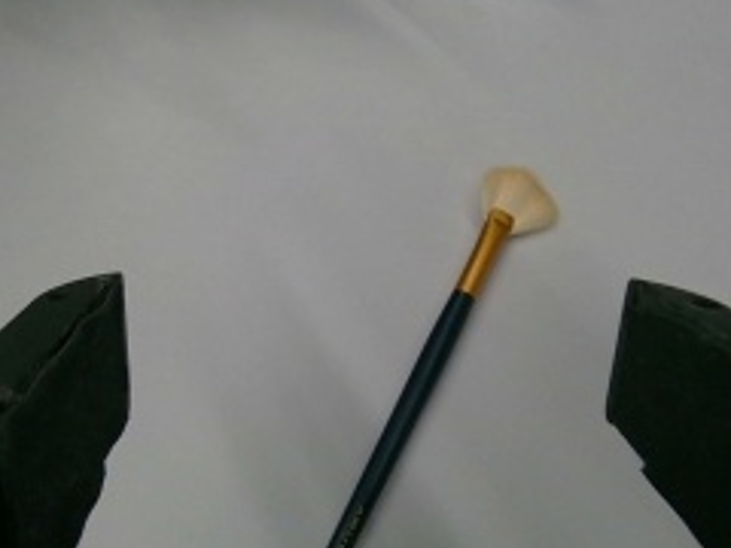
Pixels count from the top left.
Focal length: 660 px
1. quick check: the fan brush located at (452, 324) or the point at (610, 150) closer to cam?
fan brush located at (452, 324)
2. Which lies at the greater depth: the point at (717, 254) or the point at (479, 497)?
point at (717, 254)
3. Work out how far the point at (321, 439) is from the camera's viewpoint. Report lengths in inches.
7.3
